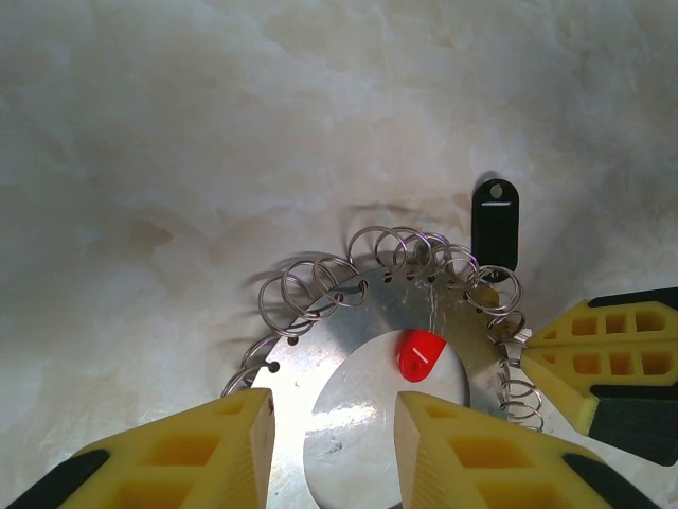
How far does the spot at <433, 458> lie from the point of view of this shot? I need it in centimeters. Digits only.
6.3
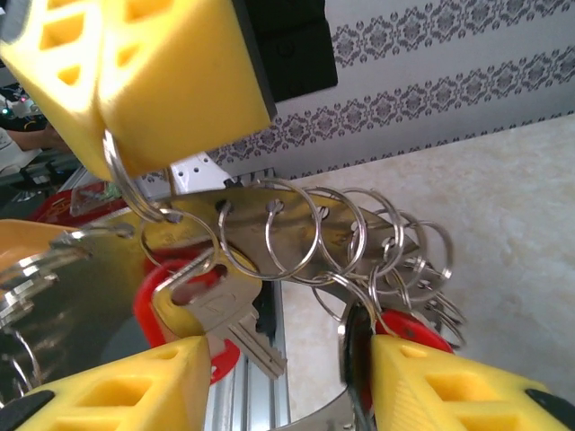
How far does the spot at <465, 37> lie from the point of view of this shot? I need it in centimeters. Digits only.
63.2
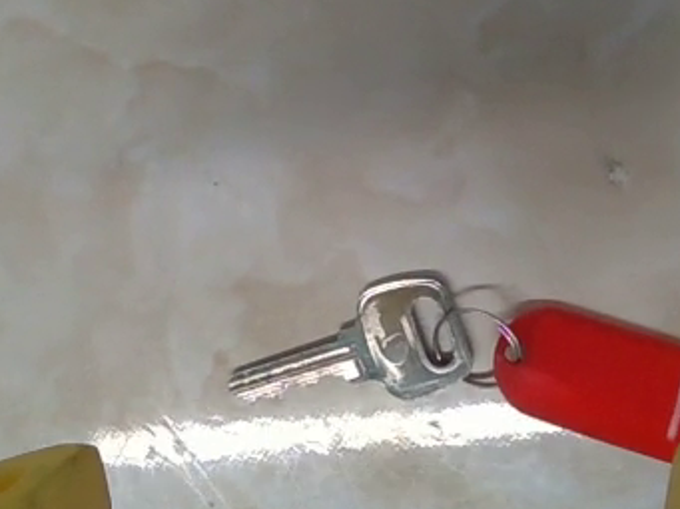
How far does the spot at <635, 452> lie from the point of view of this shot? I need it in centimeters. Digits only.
15.3
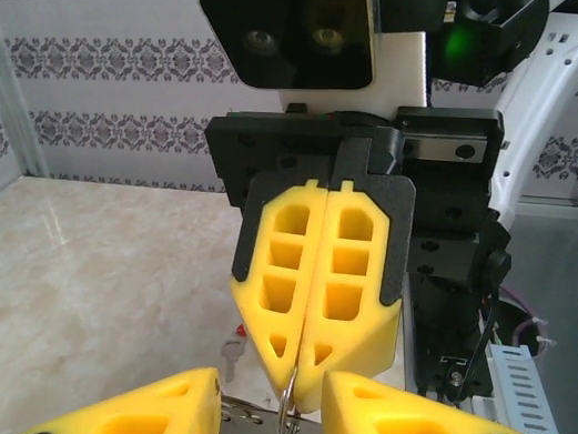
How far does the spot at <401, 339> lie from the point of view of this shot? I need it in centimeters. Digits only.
48.1
